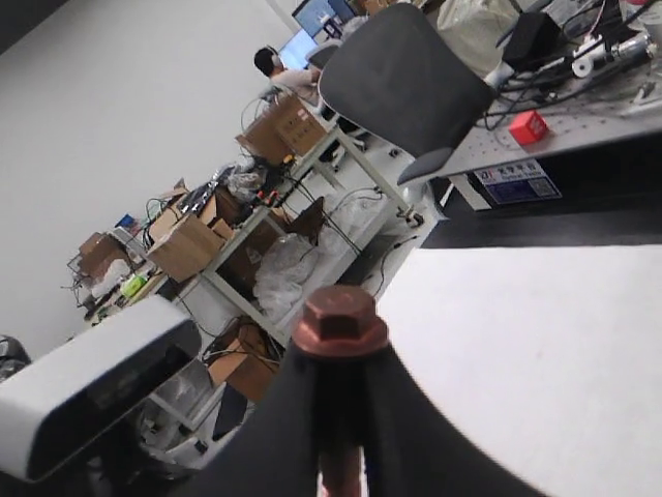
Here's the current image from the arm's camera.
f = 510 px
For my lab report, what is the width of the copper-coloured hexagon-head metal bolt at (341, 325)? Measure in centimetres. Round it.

It's about 2 cm across.

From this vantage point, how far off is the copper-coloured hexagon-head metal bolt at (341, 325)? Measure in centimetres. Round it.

Roughly 10 cm.

